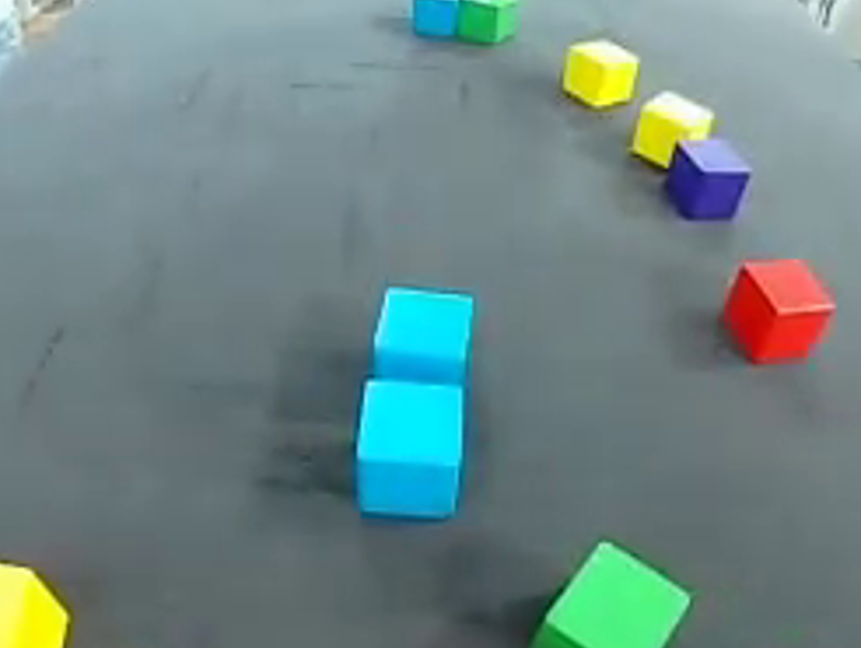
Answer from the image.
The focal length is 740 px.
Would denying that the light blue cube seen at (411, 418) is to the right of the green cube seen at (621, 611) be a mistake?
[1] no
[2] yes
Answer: 1
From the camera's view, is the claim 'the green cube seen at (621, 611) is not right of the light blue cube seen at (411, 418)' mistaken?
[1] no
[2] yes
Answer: 2
